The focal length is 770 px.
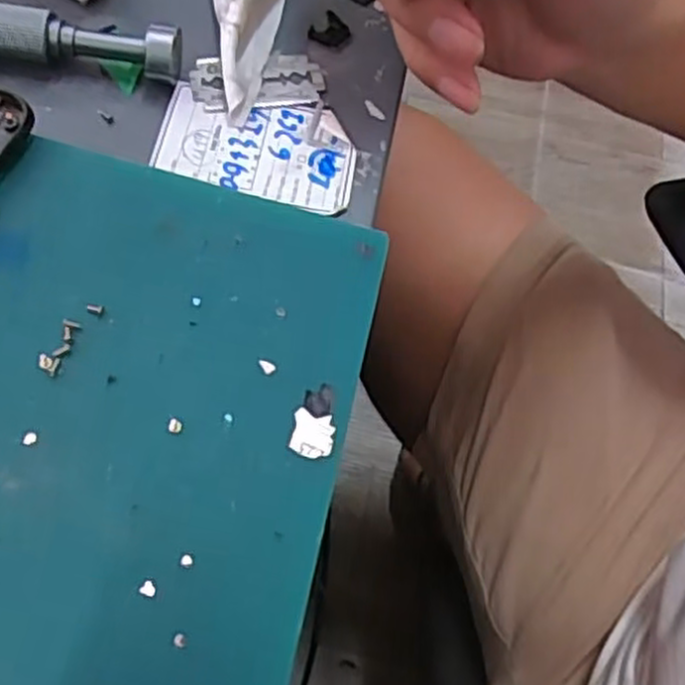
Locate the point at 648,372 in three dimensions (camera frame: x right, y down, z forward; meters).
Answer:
(0.173, 0.016, 0.445)

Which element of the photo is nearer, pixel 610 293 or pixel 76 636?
pixel 76 636

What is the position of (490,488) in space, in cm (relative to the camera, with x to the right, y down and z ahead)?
(8.5, 8.3, 45.9)

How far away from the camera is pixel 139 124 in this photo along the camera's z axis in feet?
0.76

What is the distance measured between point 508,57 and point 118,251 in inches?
6.57

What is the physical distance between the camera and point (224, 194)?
20.1 cm

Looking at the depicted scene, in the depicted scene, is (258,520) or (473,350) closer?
(258,520)

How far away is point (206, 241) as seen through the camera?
7.68 inches

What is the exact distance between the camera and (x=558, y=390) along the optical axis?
17.49 inches

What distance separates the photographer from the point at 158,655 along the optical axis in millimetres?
155

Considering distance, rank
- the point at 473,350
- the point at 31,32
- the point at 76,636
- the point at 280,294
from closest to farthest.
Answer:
the point at 76,636 < the point at 280,294 < the point at 31,32 < the point at 473,350

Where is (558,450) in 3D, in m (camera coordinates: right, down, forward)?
(0.120, 0.059, 0.441)

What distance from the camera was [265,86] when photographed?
9.47 inches

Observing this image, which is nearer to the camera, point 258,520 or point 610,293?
point 258,520

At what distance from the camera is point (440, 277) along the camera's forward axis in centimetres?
46.3

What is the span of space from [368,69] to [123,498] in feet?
0.53

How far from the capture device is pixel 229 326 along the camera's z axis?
7.35 inches

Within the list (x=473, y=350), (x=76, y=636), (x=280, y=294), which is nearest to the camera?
(x=76, y=636)

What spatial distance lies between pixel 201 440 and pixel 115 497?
0.02m

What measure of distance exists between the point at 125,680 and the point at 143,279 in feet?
0.29

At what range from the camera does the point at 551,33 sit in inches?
10.18

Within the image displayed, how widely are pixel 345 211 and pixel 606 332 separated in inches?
10.62

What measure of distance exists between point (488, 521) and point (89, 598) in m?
0.34
